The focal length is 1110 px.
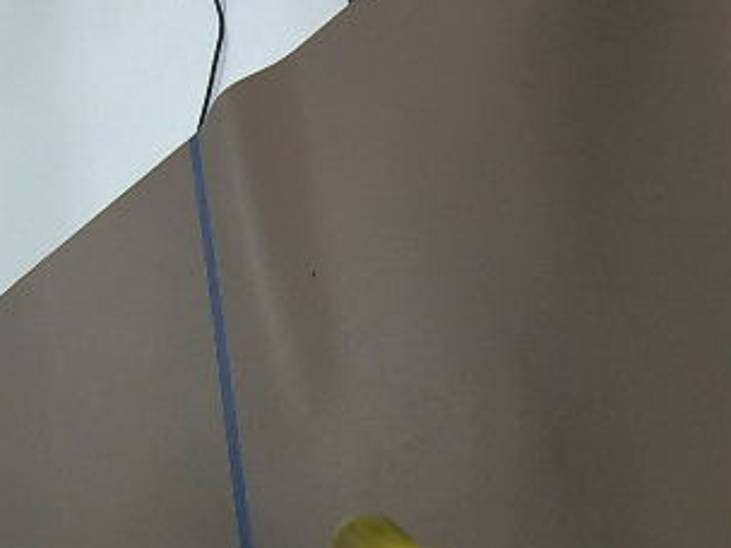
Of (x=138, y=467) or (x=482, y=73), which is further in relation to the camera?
(x=138, y=467)

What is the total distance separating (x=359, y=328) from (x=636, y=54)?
0.682 feet

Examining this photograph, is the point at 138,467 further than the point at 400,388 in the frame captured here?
Yes

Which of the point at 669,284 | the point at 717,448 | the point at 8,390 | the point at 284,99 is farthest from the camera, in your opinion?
the point at 8,390

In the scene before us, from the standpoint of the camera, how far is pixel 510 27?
0.581 metres

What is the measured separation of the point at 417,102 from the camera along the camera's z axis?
0.620m

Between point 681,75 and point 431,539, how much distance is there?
251 mm

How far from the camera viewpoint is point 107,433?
769 mm

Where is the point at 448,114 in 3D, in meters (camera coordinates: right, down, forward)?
(0.045, -0.086, 0.601)

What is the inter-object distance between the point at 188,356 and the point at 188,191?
116 millimetres

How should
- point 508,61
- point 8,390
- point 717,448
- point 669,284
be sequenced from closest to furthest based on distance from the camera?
point 717,448, point 669,284, point 508,61, point 8,390

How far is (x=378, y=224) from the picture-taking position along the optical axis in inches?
24.41

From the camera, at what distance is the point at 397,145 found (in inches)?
24.54

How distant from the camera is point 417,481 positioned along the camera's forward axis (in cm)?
55.7

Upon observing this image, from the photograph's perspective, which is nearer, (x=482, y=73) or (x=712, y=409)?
(x=712, y=409)

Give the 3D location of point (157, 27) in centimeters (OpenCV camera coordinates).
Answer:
(-18.8, -22.4, 105.1)

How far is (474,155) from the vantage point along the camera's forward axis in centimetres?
57.9

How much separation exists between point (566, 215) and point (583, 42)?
8.7 centimetres

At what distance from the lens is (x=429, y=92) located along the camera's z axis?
615 millimetres

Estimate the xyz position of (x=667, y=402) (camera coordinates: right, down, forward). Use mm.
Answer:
(129, 55, 465)

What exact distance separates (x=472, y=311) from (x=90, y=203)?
0.607 meters

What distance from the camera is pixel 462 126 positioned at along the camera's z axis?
1.940 feet

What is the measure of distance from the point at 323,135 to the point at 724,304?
0.293m
